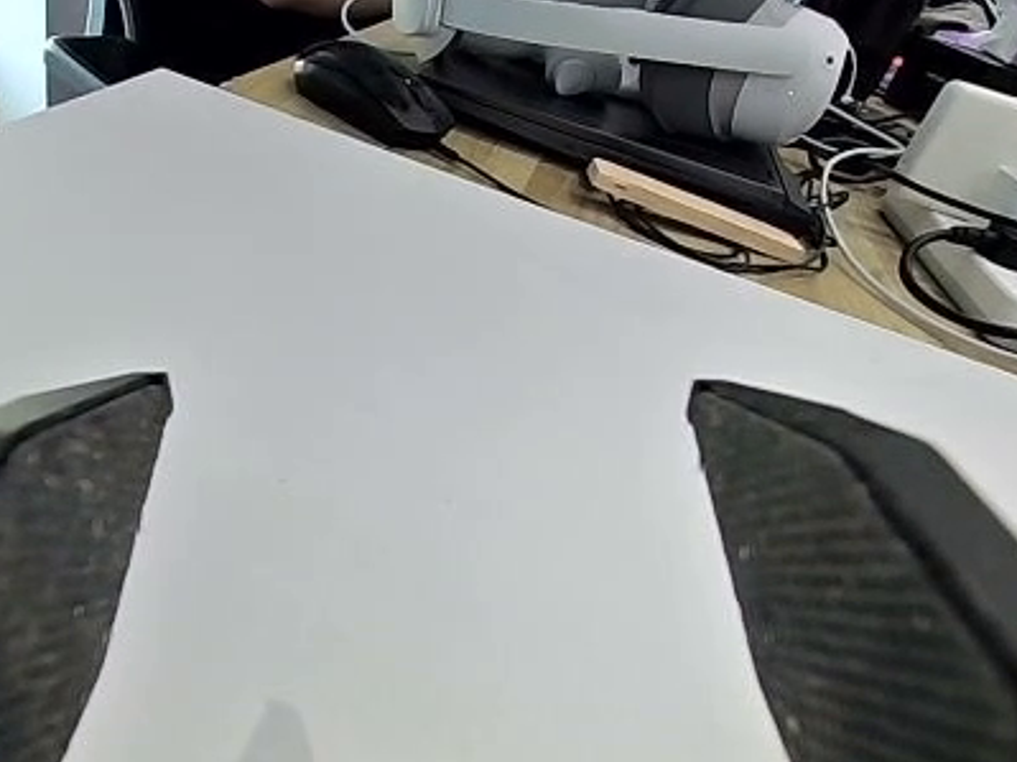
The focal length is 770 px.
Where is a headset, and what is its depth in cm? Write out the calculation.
Pixel: (727, 62)
Opposite edges: (423, 45), (849, 49)
Size in pixels = √((849 - 423)² + (49 - 45)²) = 426 px
Actual size ≈ 26.7 cm
Distance from the camera = focal length × actual size / size in pixels = 770 × 26.7 / 426 = 48.3 cm
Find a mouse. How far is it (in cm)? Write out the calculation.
Pixel: (347, 75)
Opposite edges: (306, 51), (445, 137)
Size in pixels = √((445 - 306)² + (137 - 51)²) = 163 px
Actual size ≈ 10.3 cm
Distance from the camera = focal length × actual size / size in pixels = 770 × 10.3 / 163 = 48.7 cm
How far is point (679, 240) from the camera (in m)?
0.44
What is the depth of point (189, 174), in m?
0.34
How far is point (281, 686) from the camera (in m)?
0.16
